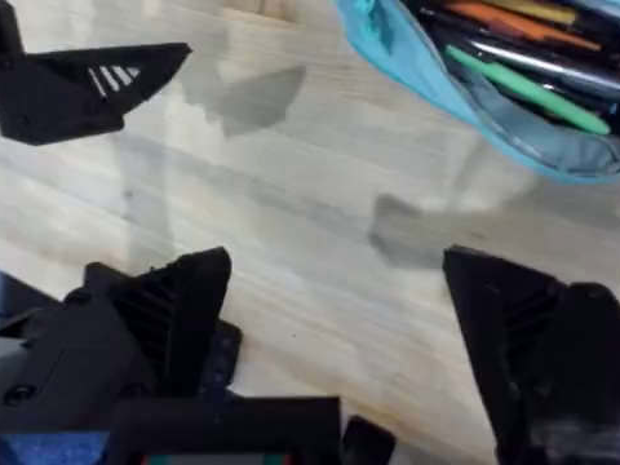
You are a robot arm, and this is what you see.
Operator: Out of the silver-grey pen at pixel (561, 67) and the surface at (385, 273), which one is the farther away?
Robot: surface at (385, 273)
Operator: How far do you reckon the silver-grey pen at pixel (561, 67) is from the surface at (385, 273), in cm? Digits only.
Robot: 20.2
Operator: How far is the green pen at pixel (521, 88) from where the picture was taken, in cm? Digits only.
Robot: 28.8
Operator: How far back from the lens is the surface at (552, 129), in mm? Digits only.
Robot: 267
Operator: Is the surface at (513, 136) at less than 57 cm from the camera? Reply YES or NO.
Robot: YES
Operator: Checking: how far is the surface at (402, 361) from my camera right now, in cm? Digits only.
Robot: 41.1
